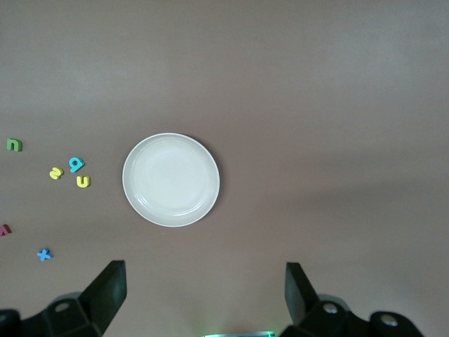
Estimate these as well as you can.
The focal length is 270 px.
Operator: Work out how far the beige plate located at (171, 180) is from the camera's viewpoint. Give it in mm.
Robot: 573
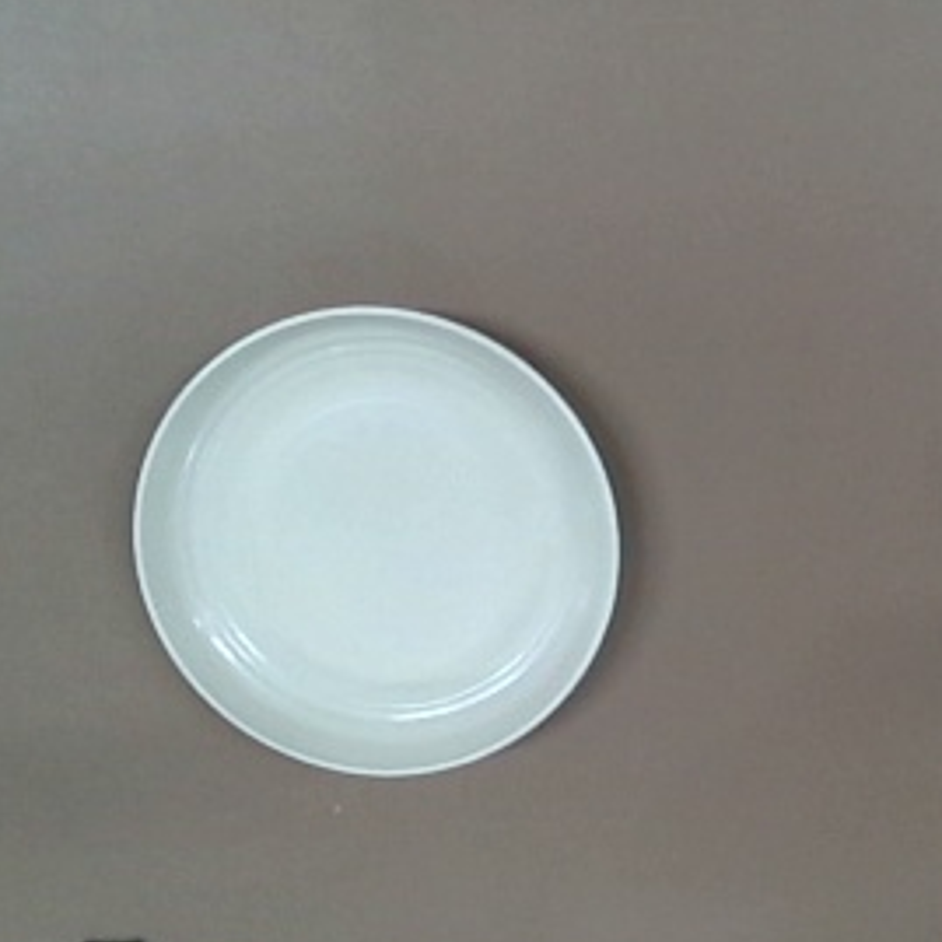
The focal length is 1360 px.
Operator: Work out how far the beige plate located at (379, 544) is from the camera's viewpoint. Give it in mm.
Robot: 574
